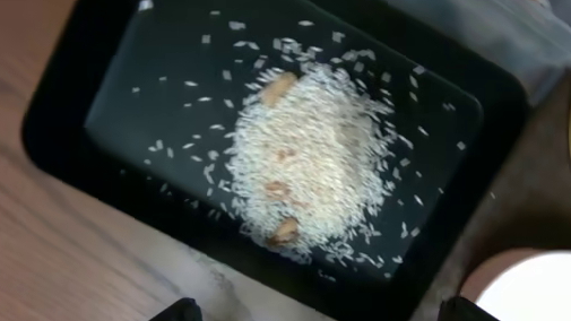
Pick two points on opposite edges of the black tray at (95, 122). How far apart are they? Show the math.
Real size ≈ 26.7 cm
Opposite edges: (73, 15), (467, 217)
Apparent size = √((467 - 73)² + (217 - 15)²) = 443 px
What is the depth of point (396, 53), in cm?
25.4
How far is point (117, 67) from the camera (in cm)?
25.2
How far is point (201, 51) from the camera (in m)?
0.252
